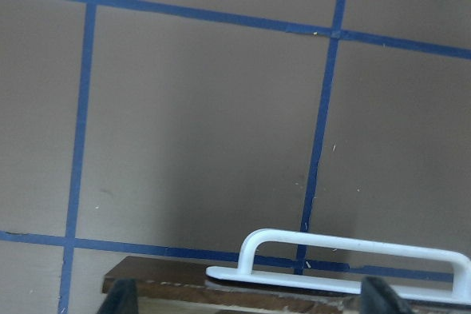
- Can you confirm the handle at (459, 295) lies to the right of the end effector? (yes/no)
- yes
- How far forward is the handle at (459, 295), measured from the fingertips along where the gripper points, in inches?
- around 3.8 inches
